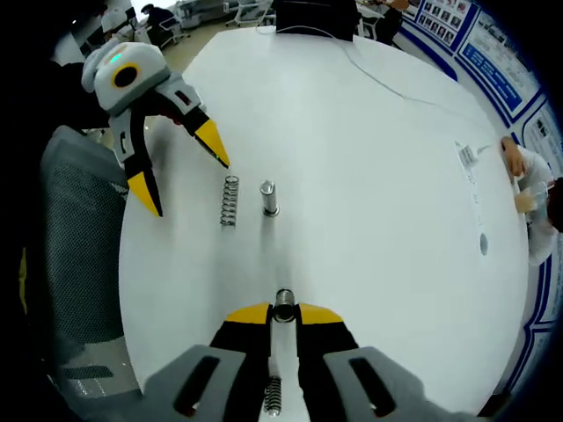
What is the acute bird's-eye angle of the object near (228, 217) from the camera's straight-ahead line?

1 deg

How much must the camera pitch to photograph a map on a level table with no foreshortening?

17 deg

